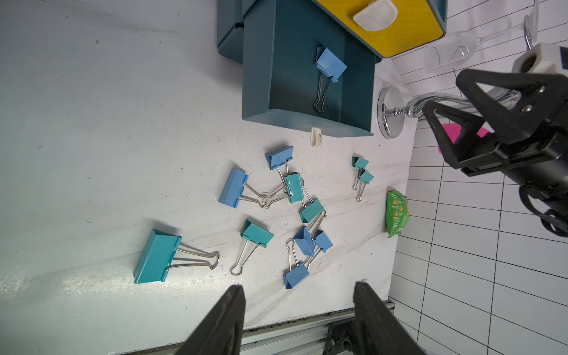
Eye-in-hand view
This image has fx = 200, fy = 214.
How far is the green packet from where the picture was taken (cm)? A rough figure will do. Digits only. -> 64
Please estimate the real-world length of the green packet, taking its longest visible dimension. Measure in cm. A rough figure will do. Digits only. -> 14
